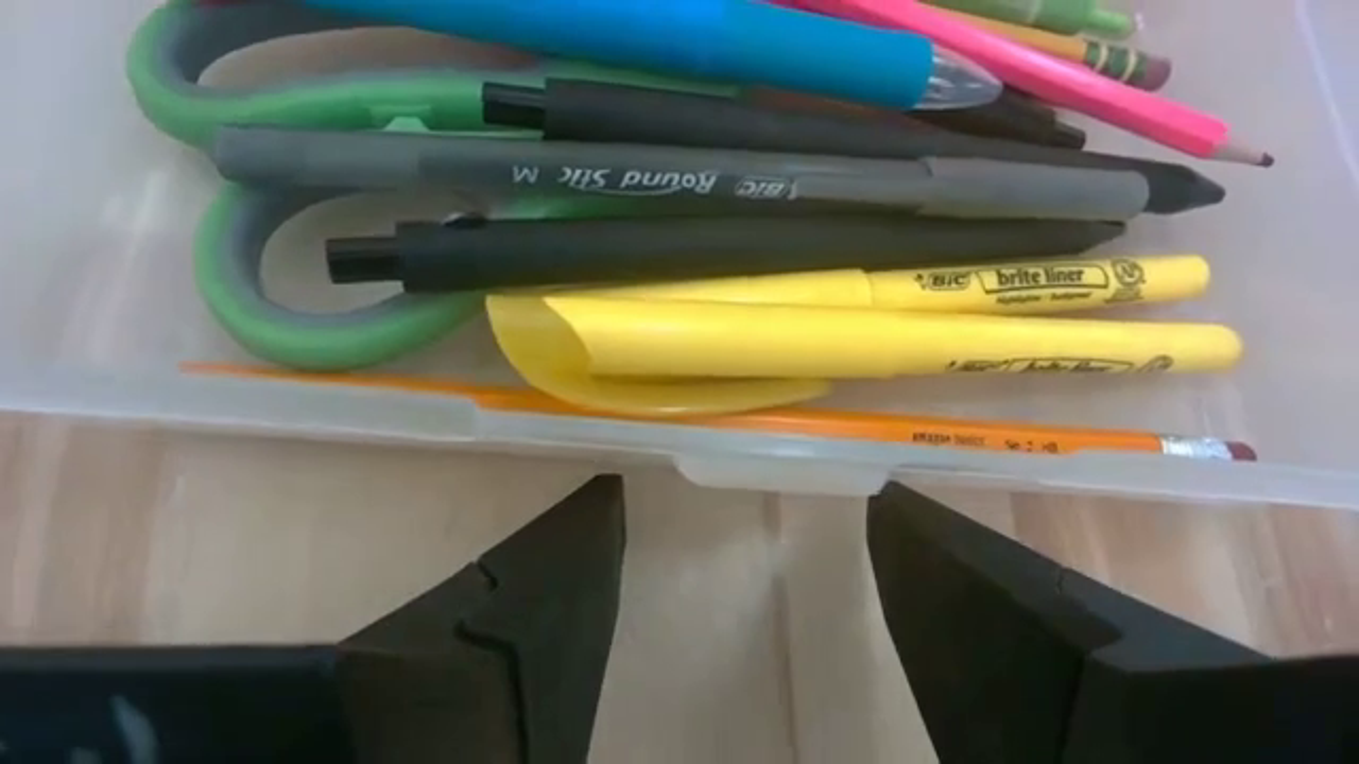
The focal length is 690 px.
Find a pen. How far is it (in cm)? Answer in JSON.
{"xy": [945, 187], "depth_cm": 11.7}
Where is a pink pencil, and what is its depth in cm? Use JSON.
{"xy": [1069, 85], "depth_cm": 13.2}
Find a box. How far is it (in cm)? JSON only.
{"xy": [107, 189], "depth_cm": 12.3}
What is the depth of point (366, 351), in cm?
10.4
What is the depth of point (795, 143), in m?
0.11
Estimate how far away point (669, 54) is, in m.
0.11
